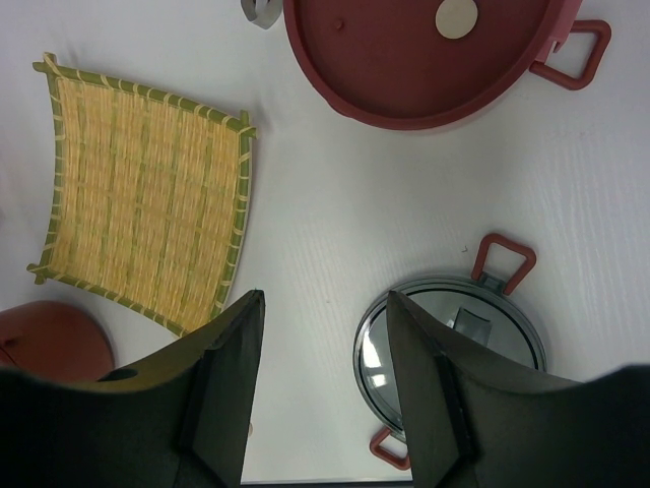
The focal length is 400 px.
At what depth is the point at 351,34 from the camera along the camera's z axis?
22.3 centimetres

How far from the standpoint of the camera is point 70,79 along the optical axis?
1.131 ft

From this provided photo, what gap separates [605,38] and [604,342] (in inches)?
7.74

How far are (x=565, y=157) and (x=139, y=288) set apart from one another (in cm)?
37.8

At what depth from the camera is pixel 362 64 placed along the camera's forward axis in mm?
225

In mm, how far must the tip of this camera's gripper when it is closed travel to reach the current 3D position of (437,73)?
144

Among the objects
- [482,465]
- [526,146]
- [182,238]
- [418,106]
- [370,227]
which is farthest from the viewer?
[182,238]

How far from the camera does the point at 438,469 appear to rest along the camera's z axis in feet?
0.27

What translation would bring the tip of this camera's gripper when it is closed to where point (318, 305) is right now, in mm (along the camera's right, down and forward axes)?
(-7, 29, 189)

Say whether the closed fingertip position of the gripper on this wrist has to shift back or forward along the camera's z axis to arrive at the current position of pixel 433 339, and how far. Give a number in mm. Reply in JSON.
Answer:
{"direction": "back", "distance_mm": 52}

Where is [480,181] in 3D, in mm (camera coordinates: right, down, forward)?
(106, -47, 277)

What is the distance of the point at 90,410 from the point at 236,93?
313 millimetres

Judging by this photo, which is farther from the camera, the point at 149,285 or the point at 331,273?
the point at 149,285

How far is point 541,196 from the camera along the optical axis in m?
0.27

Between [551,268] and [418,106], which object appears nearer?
[418,106]

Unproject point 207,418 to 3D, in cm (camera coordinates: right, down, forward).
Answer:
(-2.5, 3.5, 8.2)

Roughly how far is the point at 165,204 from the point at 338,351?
8.01 inches

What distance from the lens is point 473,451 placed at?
0.06 m

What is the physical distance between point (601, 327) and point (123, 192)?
410 millimetres

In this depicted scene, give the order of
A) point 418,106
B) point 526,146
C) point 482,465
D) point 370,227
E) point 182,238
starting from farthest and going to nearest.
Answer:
point 182,238 > point 370,227 > point 526,146 > point 418,106 > point 482,465

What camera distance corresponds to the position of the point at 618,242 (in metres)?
0.26

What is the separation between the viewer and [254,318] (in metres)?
0.13

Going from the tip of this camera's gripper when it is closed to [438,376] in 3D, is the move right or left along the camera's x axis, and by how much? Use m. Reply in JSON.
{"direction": "right", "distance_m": 0.024}

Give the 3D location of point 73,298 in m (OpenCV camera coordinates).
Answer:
(-0.278, 0.054, 0.429)

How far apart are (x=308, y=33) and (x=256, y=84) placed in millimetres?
95

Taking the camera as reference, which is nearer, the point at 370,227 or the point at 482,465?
the point at 482,465

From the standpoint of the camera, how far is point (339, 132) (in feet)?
0.99
